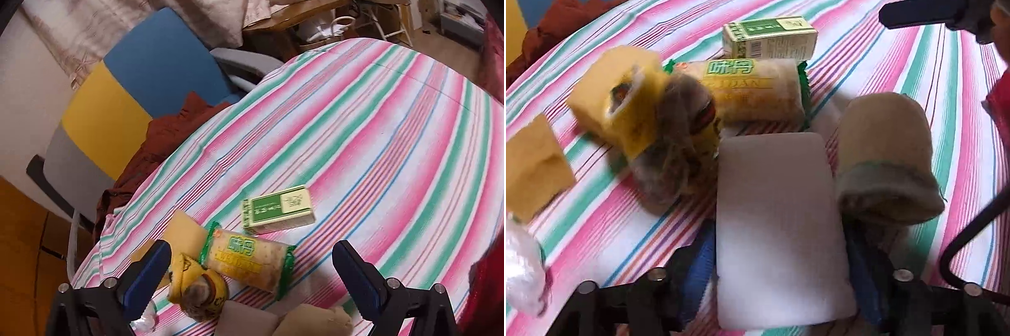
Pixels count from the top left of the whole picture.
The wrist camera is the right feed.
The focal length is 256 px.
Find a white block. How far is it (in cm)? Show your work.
Location: (780, 232)
Edge pixels: (716, 235), (842, 228)
Apparent size = sqrt((842 - 716)**2 + (235 - 228)**2) = 126 px
Real size ~ 5.9 cm
Depth = focal length * real size / apparent size = 256 * 5.9 / 126 = 12.0 cm
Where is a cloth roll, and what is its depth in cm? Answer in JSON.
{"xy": [885, 158], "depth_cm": 10.8}
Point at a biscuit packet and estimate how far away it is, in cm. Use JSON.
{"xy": [751, 91], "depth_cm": 16.2}
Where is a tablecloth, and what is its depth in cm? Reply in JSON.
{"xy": [868, 4], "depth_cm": 31.7}
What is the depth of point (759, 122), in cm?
16.9
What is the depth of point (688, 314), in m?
0.068
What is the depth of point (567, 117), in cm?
16.2
